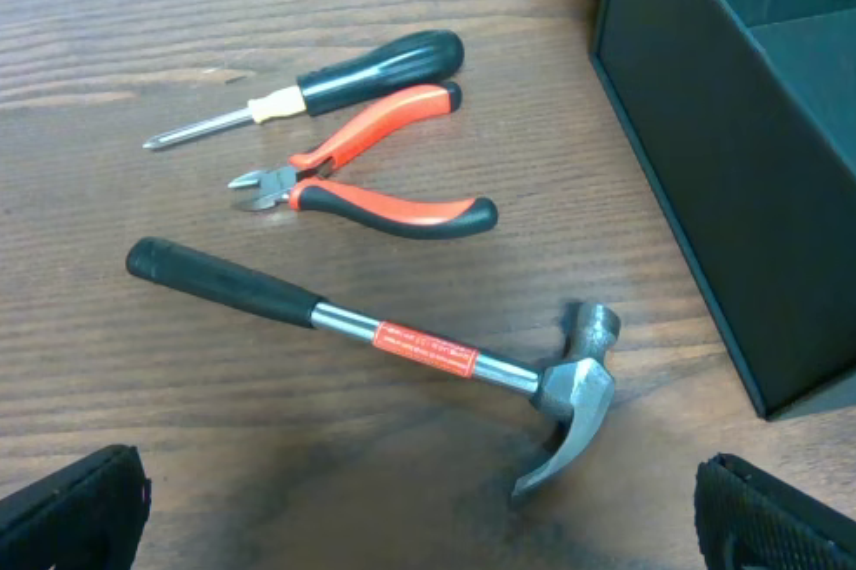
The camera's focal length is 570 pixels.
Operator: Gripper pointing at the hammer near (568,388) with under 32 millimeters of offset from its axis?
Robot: No
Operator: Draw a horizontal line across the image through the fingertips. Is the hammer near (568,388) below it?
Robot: No
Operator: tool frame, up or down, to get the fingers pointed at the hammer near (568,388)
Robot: Down
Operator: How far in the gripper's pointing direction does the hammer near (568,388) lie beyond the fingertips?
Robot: Roughly 70 millimeters
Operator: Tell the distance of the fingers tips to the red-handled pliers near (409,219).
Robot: Roughly 130 millimeters
